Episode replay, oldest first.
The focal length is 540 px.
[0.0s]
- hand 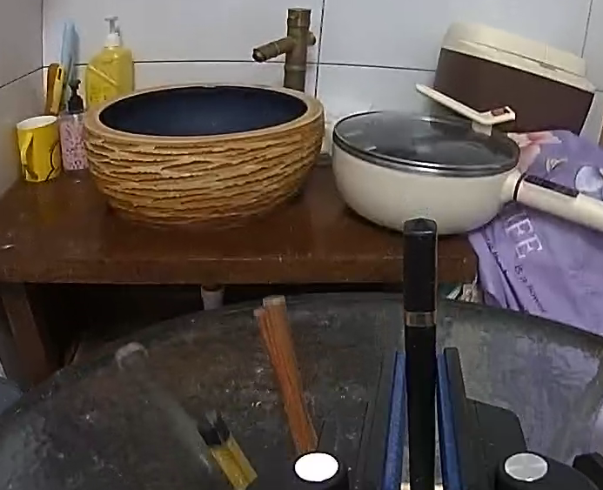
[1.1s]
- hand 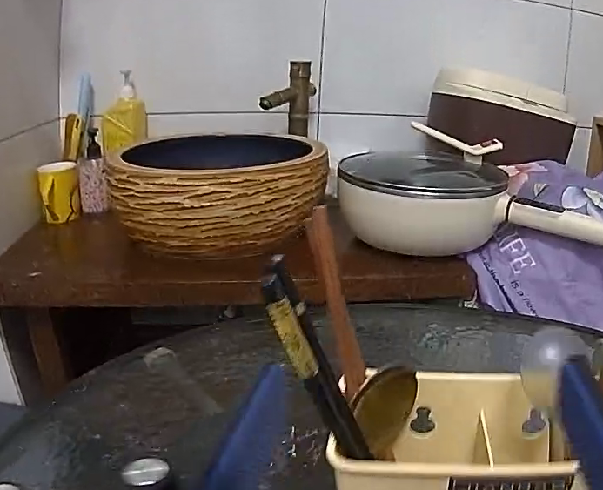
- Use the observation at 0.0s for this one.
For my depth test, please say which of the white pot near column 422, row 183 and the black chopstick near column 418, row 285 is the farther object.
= white pot
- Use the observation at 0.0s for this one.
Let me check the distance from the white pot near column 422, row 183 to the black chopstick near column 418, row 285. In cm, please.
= 59.4
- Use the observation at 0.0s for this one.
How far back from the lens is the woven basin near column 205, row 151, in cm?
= 66.7
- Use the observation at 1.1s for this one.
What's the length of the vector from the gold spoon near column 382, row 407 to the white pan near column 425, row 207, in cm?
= 55.4
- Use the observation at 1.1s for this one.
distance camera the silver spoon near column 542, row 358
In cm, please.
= 22.5
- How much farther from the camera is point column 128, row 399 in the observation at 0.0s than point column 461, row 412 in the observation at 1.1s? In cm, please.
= 20.9
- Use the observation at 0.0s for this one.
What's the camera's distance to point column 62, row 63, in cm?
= 97.1
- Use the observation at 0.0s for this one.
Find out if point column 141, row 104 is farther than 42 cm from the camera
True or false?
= True
